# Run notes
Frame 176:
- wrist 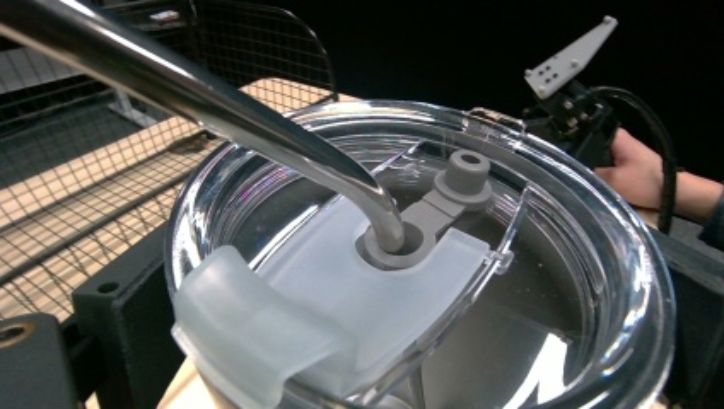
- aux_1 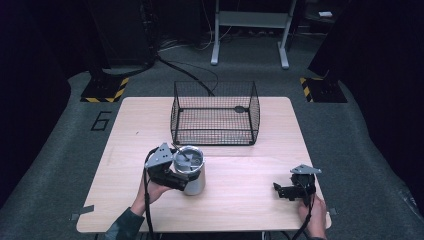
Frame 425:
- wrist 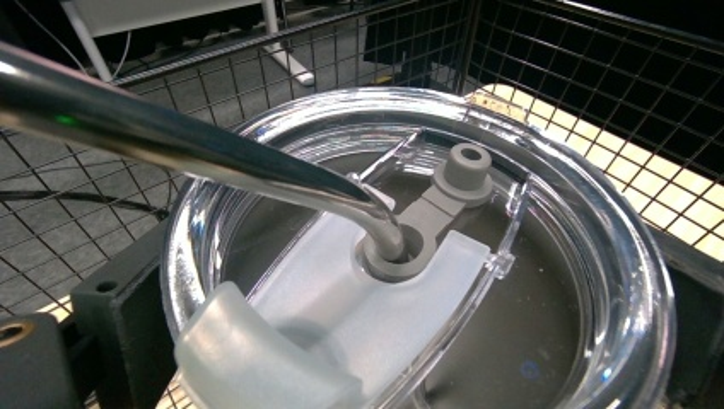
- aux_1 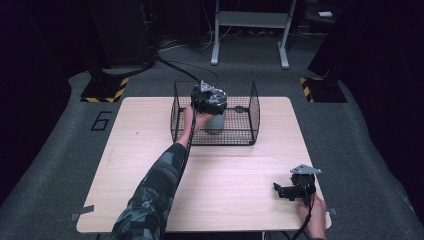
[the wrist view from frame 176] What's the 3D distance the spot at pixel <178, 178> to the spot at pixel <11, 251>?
15.2 centimetres
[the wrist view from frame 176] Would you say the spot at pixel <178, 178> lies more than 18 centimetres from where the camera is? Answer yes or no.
yes
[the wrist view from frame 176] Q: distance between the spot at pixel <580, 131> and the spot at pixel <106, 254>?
44.8 centimetres
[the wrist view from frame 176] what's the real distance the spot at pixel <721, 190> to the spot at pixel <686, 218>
3.8 centimetres
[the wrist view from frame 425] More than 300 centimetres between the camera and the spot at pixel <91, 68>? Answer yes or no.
no
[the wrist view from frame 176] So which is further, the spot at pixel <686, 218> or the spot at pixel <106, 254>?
the spot at pixel <686, 218>
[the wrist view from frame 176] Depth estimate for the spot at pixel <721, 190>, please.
35.8 centimetres
